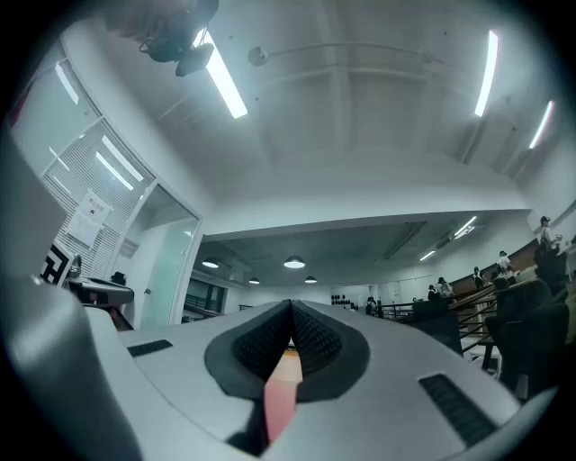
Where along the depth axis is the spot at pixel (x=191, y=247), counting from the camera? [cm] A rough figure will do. 201
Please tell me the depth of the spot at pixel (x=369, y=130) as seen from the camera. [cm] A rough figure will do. 206
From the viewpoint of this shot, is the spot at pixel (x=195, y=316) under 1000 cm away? Yes
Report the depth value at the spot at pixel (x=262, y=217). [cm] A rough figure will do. 217
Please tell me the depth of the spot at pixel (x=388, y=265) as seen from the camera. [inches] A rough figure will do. 253
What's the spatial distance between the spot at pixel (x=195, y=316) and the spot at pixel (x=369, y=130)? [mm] 9765
